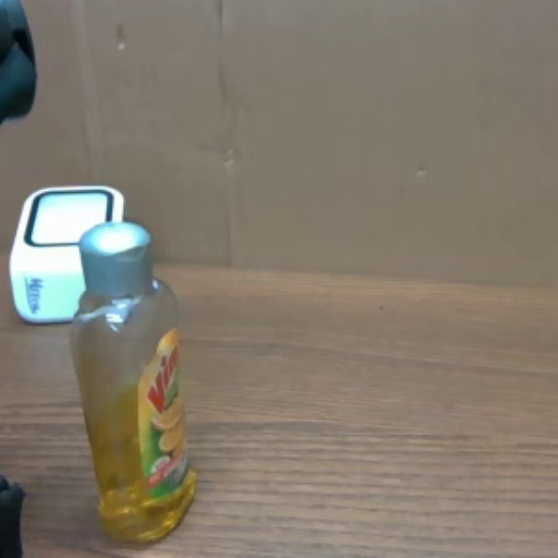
Were the white barcode scanner exchanged with an item placed at the very middle of the picture, in which direction, right or left, would the white barcode scanner be carried?
a) right
b) left
=> a
If a fog effect that thickens with distance were added to this image, which of the white barcode scanner or the yellow bottle at (126, 319) would stay more clearly visible?
a) the white barcode scanner
b) the yellow bottle
=> b
